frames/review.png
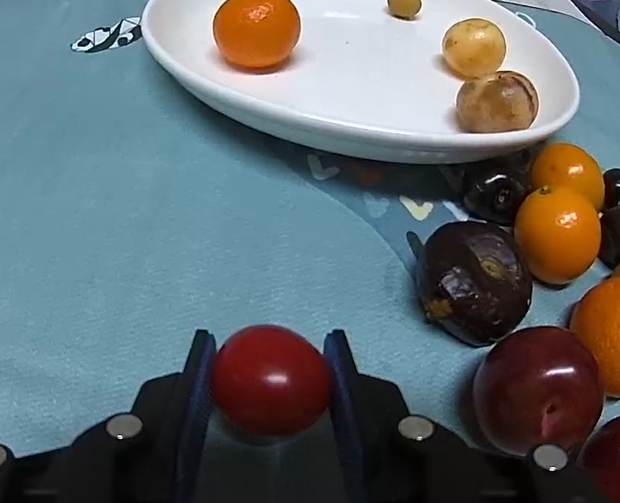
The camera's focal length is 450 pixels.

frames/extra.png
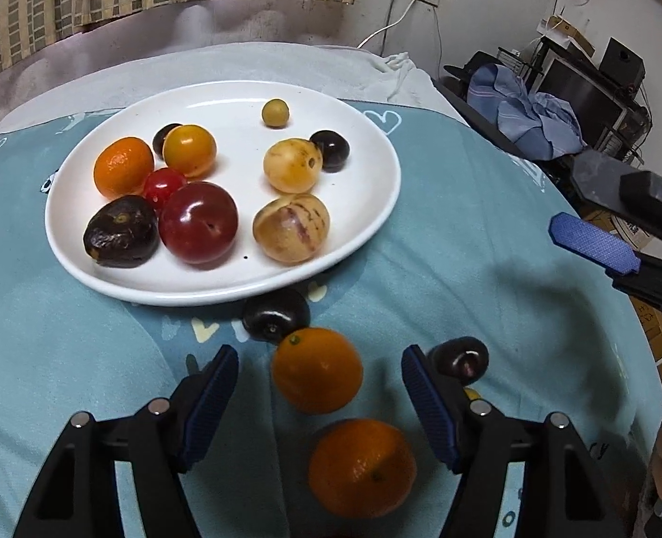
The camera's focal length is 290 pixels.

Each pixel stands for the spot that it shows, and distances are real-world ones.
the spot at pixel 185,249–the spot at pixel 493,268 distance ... 19.3 centimetres
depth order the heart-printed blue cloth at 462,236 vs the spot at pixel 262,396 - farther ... the heart-printed blue cloth at 462,236
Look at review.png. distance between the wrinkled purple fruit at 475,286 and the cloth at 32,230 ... 16.3 centimetres
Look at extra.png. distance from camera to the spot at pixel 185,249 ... 12.8 centimetres
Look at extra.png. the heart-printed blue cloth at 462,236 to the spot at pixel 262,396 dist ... 16.9 centimetres
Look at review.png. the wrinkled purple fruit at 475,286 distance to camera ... 13.9 centimetres
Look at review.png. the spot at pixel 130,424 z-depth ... 7.7 centimetres
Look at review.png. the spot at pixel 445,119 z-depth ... 21.8 centimetres
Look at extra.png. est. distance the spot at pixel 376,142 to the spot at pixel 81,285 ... 23.3 centimetres
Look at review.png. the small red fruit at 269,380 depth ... 10.3 centimetres
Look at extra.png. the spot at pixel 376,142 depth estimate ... 21.6 centimetres
